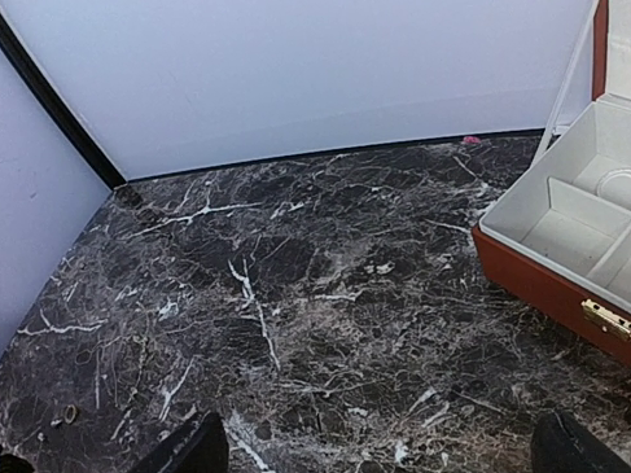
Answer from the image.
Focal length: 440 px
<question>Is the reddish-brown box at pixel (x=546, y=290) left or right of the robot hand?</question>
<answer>right</answer>
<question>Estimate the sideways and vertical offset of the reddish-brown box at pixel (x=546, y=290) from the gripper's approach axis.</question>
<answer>right by 109 mm, down by 76 mm</answer>
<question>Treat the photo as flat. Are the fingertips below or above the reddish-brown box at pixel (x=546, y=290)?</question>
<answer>below</answer>
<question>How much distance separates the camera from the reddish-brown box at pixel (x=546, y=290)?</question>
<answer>around 273 mm</answer>
